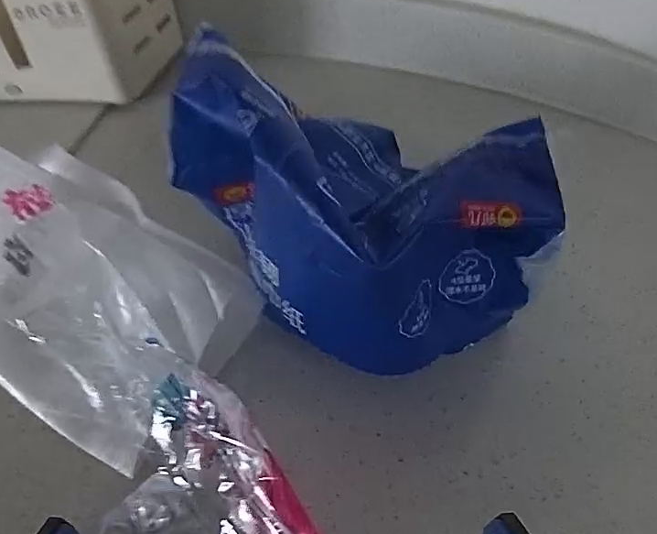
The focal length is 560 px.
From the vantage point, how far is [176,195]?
283 mm

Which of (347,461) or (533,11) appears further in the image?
(533,11)

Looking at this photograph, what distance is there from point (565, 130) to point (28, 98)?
34.8 cm

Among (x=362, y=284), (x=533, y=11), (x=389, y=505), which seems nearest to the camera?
(x=362, y=284)

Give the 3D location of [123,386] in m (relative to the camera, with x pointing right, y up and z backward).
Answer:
(-0.080, -0.045, -0.207)

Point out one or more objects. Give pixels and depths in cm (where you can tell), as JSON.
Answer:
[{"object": "grey counter", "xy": [613, 424], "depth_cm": 20.2}, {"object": "clear plastic bag", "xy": [73, 296]}, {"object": "crumpled blue bag", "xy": [366, 241], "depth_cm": 13.8}, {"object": "crinkled red-and-silver wrapper", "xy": [256, 488], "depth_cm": 15.6}]

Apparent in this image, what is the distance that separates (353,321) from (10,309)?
161 millimetres

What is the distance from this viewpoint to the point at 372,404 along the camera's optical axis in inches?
8.30

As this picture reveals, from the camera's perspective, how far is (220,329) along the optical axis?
0.725ft

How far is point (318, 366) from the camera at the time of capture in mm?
221

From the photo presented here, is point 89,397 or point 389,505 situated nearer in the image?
point 389,505

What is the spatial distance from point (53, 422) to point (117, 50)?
0.709 feet

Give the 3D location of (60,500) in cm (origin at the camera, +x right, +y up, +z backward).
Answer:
(-10.6, -8.8, -18.9)

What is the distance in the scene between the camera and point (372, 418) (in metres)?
0.208

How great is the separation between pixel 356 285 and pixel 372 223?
1.6cm

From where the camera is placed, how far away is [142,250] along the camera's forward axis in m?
0.211

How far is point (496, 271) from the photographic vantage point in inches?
6.02

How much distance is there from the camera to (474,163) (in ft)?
0.483
